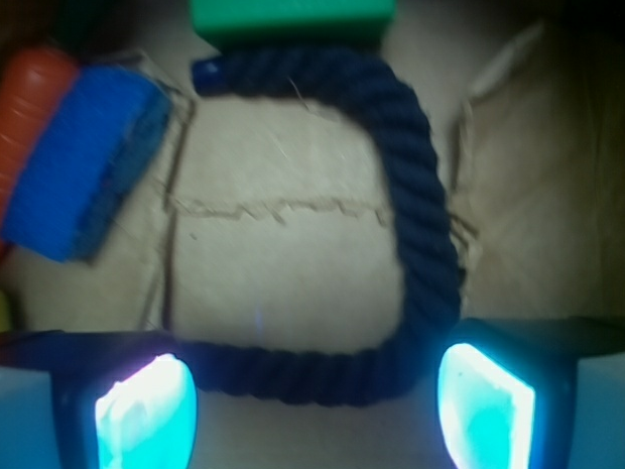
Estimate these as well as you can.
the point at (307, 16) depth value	9.5 cm.
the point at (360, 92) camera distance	10.8 cm.
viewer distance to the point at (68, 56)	10.3 cm.
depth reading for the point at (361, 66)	10.6 cm.
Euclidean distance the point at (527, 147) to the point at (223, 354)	12.7 cm.
